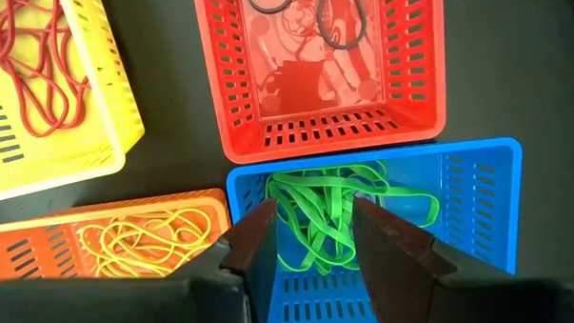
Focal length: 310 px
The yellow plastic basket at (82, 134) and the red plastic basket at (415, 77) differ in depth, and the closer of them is the red plastic basket.
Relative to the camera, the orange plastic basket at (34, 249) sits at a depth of 0.206 m.
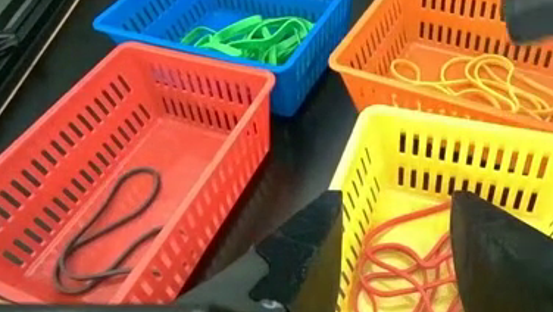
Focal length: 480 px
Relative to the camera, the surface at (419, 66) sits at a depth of 0.323 m.
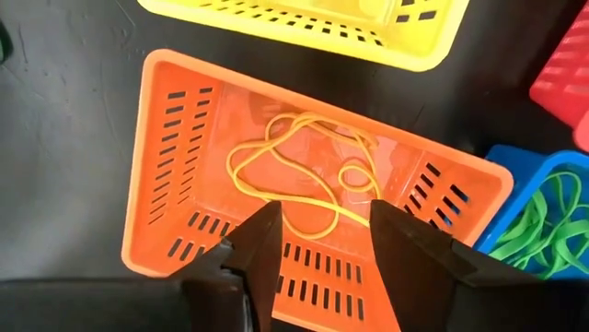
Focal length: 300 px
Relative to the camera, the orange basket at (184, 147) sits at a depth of 0.159 m.
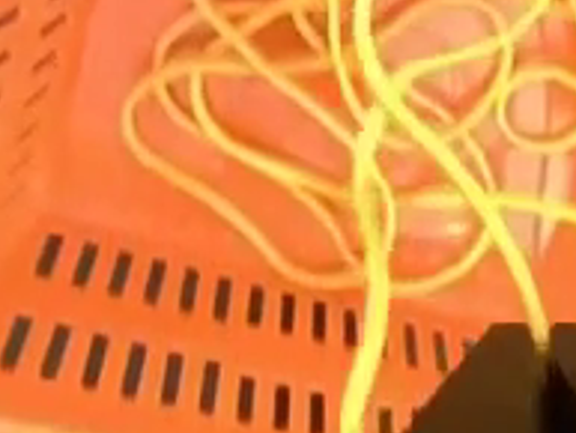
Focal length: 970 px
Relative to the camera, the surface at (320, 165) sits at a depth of 0.201 m.
